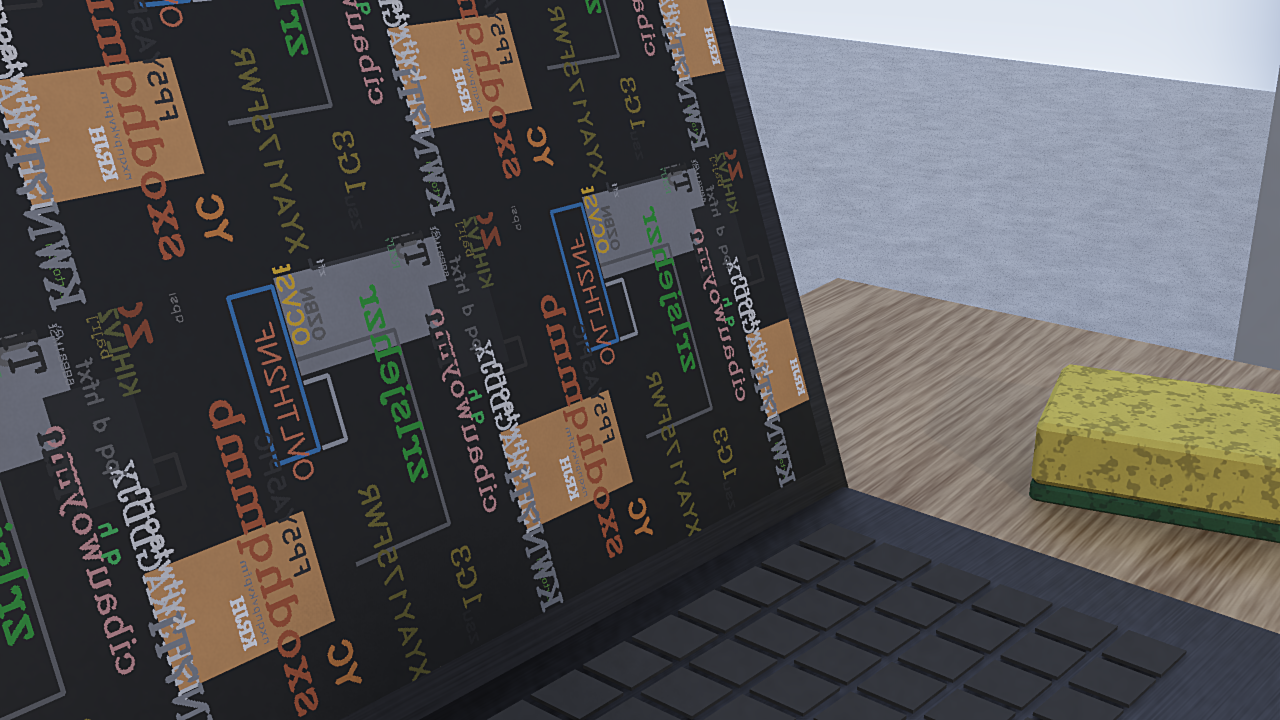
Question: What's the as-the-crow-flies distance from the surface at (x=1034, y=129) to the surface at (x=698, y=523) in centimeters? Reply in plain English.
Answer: Between the surface at (x=1034, y=129) and the surface at (x=698, y=523), the distance is 390 cm.

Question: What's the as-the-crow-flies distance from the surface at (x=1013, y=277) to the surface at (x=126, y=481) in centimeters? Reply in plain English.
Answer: Between the surface at (x=1013, y=277) and the surface at (x=126, y=481), the distance is 273 cm.

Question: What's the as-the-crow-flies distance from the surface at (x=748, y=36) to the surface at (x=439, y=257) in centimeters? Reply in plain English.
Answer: Between the surface at (x=748, y=36) and the surface at (x=439, y=257), the distance is 524 cm.

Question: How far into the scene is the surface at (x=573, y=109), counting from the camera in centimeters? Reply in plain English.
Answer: The range from the camera to the surface at (x=573, y=109) is 45 cm.

